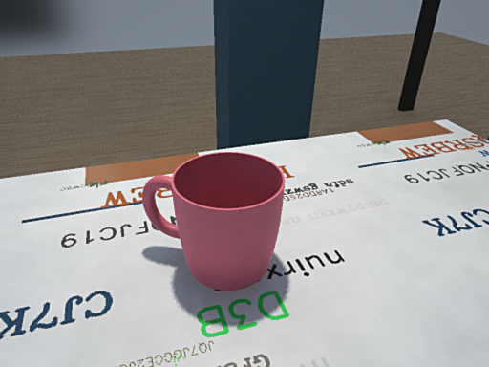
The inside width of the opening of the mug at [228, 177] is 75 mm.
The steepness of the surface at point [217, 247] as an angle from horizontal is 87°.
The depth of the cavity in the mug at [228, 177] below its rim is 70 mm.
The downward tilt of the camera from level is 32°.
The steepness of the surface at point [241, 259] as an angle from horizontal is 84°.
